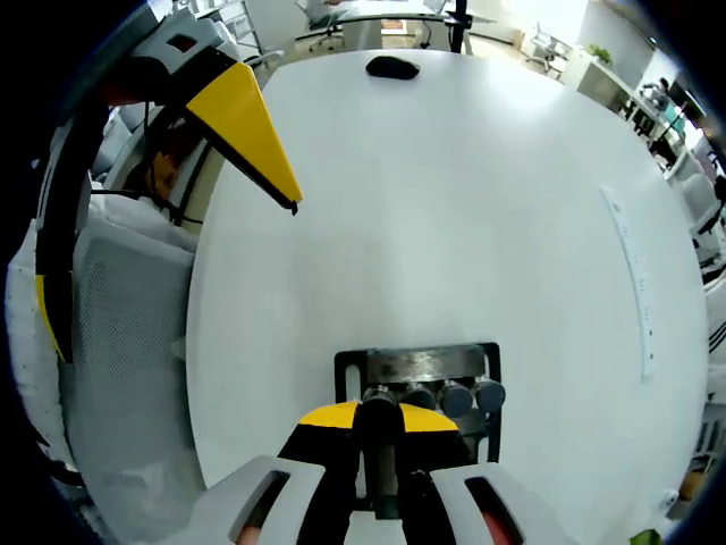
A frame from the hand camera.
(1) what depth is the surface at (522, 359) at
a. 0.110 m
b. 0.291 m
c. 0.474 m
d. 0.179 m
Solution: d.
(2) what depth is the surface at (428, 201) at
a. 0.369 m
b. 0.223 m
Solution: b.
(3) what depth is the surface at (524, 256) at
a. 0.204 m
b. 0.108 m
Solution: a.
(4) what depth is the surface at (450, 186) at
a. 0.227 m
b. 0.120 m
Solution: a.
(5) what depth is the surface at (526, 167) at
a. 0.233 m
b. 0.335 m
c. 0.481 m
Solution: a.
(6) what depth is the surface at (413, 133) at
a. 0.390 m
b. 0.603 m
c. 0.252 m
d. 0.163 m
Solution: c.
